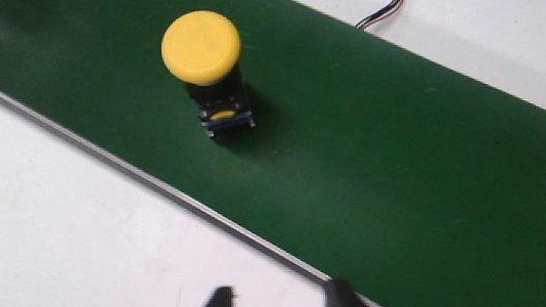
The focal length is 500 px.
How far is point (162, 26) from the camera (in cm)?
33.1
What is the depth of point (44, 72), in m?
0.33
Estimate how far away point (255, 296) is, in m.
0.34
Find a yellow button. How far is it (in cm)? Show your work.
Pixel: (200, 47)
Edge pixels: (162, 47), (239, 47)
Apparent size = 239 - 162 = 77 px
True size ≈ 3.4 cm
Depth = focal length * true size / apparent size = 500 * 3.4 / 77 = 22.1 cm
